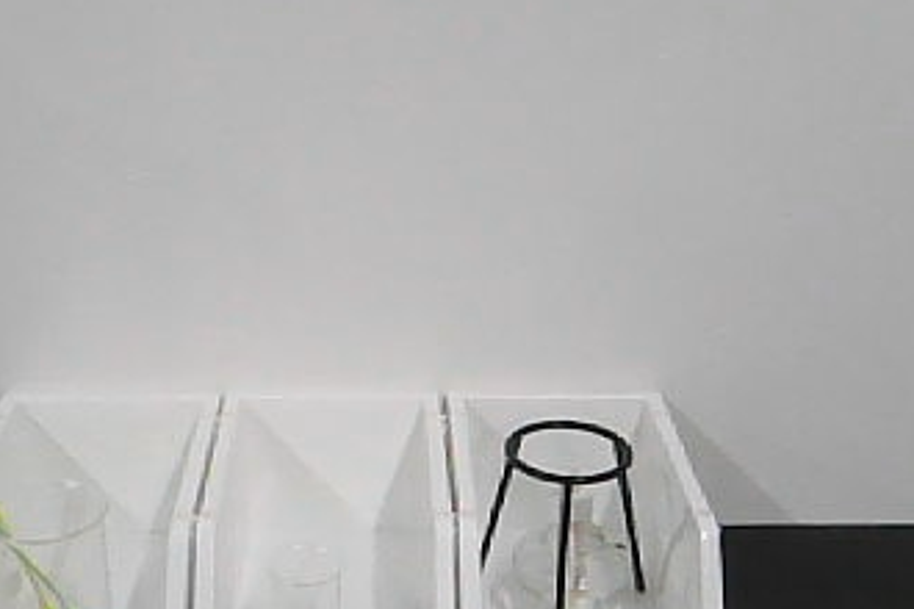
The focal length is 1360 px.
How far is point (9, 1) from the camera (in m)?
0.869
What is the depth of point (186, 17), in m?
0.870
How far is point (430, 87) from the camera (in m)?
0.894
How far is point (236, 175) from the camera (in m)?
0.910
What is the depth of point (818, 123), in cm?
90.6
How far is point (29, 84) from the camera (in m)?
0.887
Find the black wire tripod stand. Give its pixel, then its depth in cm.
(569, 449), 98.3 cm
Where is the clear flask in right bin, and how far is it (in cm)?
(566, 568), 89.6 cm
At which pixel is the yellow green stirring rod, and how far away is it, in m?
(56, 602), 0.906 m
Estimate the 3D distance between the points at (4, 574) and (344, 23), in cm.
41.5
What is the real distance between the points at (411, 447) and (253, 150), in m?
0.239
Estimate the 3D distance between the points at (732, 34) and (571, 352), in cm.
23.9
